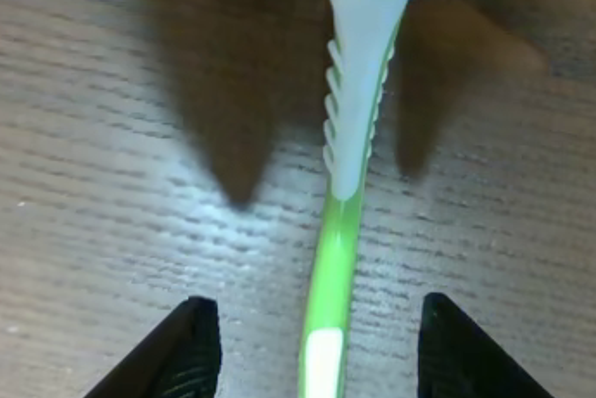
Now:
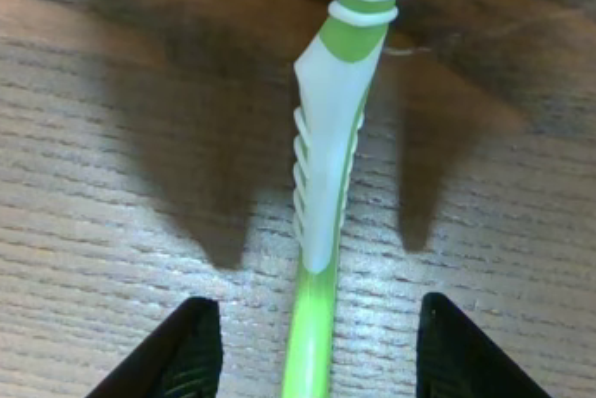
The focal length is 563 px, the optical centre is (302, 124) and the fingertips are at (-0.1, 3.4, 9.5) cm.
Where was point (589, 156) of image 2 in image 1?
out of view
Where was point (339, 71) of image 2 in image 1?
[373, 1]
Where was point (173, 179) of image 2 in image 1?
[208, 112]
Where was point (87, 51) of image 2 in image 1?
out of view
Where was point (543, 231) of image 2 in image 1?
[558, 173]
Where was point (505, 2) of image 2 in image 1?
out of view
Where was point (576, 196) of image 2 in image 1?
[591, 139]
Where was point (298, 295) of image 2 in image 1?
[323, 231]
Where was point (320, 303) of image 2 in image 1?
[344, 240]
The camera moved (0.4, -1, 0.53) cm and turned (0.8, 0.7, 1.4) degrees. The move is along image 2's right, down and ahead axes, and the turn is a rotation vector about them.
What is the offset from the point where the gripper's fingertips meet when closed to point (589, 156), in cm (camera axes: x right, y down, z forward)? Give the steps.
In image 1: out of view, so can't triangulate
Estimated depth: about 9.6 cm
Right of the camera = (x - centre x) * depth / focal length = (589 - 302) * 9.6 / 563 = 4.9 cm
Down from the camera = (y - centre y) * depth / focal length = (156 - 124) * 9.6 / 563 = 0.5 cm
Offset = (right, down, depth) - fingertips = (4.9, 0.5, 9.6) - (-0.1, 3.4, 9.5) = (5.0, -2.9, 0.1) cm
Would closing now pinch that exact spot? no
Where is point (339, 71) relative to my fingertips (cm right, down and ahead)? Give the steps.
In image 1: (373, 1)
Lens distortion: small
With the camera's turn undone = (373, 1) rotated by (-0.8, -0.7, -1.4) degrees = (363, 8)
Parallax in y = 8 - 71 = -63 px
Pixels from centre = 8 - 124 = -116 px
Depth = (focal length * move down - pixels from centre * move ahead) / parallax = (563 * (-1) - (-116) * 0.53) / (-63) = (-563 - (-61.48)) / (-63) = -501.52 / (-63) = 8.0 cm
Right of the camera = (x - centre x) * depth / focal length = (339 - 302) * 8.0 / 563 = 0.5 cm
Down from the camera = (y - centre y) * depth / focal length = (71 - 124) * 8.0 / 563 = -0.8 cm
Offset = (right, down, depth) - fingertips = (0.5, -0.8, 8.0) - (-0.1, 3.4, 9.5) = (0.6, -4.2, -1.5) cm
Would closing now pinch that exact spot? no
